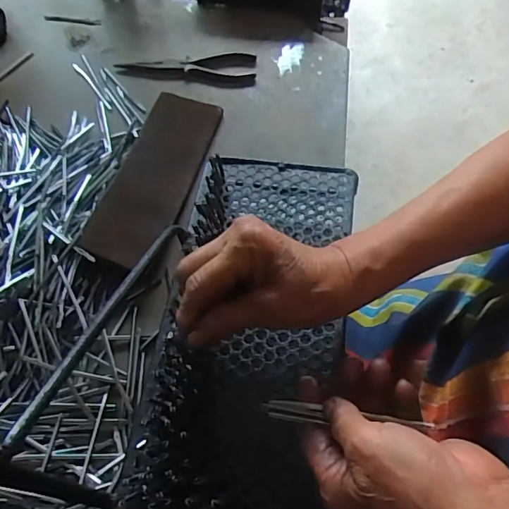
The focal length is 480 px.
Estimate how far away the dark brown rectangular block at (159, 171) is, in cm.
55.1
